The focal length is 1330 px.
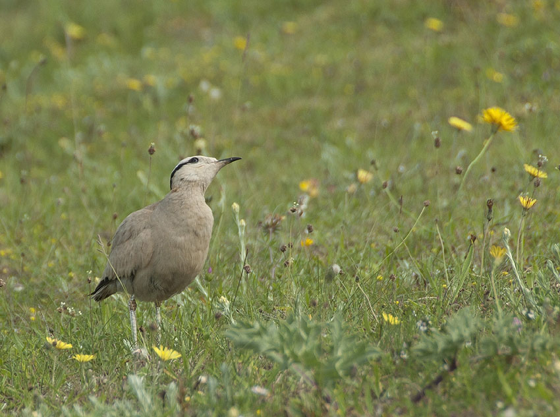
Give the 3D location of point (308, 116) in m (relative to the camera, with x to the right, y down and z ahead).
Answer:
(0.39, -1.28, 18.53)

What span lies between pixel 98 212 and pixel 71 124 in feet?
21.5

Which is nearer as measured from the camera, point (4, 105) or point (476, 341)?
point (476, 341)

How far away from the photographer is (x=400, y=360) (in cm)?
641

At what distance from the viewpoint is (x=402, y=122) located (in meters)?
17.4

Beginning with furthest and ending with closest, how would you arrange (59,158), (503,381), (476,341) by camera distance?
(59,158)
(476,341)
(503,381)

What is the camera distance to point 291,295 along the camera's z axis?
855cm

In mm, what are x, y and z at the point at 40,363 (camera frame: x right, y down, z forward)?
(-1418, 917, 7879)

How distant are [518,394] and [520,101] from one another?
11585 mm

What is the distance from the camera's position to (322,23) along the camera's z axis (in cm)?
2367

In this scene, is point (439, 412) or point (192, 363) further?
point (192, 363)

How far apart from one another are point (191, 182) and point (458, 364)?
11.9ft

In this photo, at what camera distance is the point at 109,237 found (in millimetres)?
12445

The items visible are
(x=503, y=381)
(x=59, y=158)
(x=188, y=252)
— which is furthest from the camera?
(x=59, y=158)

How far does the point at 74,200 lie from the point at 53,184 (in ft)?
4.38

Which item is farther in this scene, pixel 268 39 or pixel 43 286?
pixel 268 39

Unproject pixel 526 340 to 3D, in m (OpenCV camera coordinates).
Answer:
(1.10, 0.59, 5.94)

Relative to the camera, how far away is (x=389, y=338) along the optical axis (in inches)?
271

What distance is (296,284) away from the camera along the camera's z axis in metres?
8.91

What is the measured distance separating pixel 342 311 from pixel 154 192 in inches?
207

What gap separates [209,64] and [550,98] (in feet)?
24.3

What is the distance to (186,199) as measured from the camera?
29.4ft

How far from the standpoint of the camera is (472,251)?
796cm
